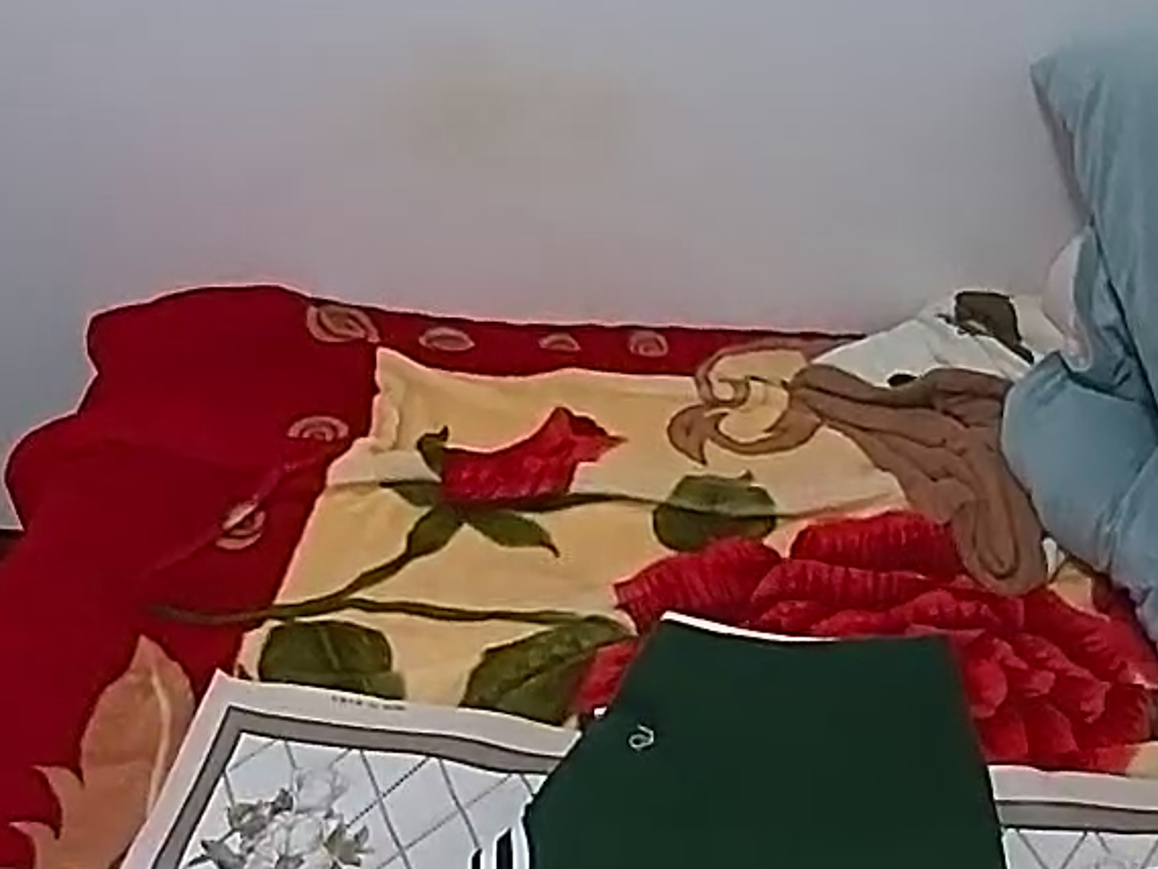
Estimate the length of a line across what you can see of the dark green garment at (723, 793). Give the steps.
Real size ≈ 32.8 cm
Endpoints: (547, 783), (994, 809)
Size in pixels = √((994 - 547)² + (809 - 783)²) = 448 px
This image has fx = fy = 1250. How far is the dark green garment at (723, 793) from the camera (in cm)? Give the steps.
Distance from the camera = focal length × real size / size in pixels = 1250 × 32.8 / 448 = 91.5 cm
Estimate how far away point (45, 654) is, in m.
1.105
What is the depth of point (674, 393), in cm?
145.6
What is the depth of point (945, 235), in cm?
145.3
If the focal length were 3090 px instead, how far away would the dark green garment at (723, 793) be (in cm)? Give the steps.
Distance from the camera = focal length × real size / size in pixels = 3090 × 32.8 / 448 = 226.2 cm
